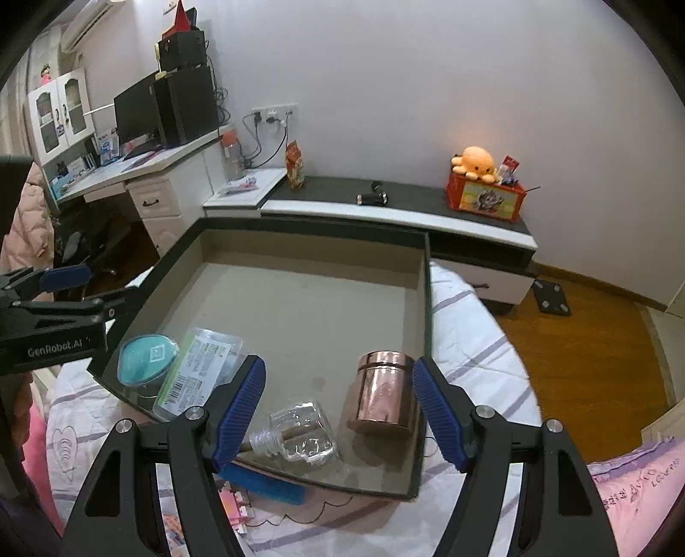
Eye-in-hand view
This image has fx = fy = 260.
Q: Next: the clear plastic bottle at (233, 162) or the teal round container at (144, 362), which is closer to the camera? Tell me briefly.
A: The nearer one is the teal round container.
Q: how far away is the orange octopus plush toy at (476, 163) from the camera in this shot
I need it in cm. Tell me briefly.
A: About 83.7 centimeters from the camera.
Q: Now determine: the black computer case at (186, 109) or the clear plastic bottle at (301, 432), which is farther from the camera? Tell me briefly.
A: I think the black computer case.
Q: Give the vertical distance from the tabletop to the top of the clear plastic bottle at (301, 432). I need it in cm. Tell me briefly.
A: Its top is 2.4 centimeters up.
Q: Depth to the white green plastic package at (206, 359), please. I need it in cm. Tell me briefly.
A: Depth: 18.7 centimeters.
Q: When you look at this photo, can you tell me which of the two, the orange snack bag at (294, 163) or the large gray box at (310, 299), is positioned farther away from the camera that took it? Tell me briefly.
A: the orange snack bag
